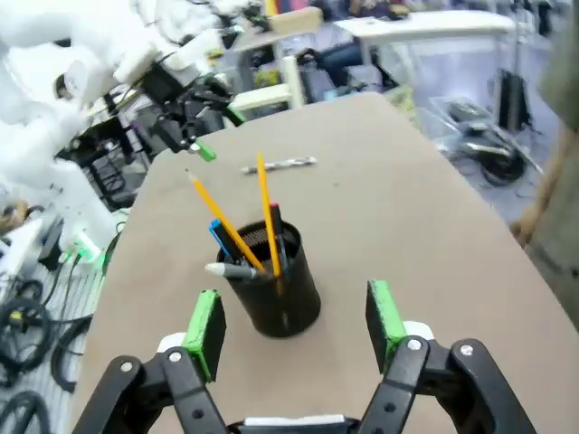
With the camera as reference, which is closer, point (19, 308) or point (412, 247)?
point (412, 247)

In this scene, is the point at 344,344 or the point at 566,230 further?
the point at 566,230

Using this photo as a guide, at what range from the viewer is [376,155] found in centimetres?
53.9

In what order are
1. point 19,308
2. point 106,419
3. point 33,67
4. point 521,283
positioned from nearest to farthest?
point 106,419 → point 521,283 → point 19,308 → point 33,67

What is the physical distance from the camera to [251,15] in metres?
2.30

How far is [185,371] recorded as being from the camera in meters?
0.09

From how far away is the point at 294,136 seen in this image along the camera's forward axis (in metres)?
0.67

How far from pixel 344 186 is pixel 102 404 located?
45.9 cm

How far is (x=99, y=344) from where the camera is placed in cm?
38.0

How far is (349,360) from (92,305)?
2.004 ft

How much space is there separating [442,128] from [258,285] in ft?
6.95

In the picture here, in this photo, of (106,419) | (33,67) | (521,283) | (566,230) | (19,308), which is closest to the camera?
(106,419)

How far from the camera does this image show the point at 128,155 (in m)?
2.51

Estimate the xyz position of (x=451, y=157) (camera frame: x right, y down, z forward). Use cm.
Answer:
(100.5, -41.4, 184.8)

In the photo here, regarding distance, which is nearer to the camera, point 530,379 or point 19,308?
point 530,379

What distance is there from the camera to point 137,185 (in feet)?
8.29

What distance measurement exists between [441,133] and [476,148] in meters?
0.28

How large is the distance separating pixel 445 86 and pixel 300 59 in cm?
182.3

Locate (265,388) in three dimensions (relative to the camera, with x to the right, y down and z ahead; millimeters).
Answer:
(-24, 161, 294)

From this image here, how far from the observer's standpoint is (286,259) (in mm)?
315

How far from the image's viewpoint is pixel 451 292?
316mm

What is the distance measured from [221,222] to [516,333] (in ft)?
1.03

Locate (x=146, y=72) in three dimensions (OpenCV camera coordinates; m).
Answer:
(-0.205, -0.215, 0.400)
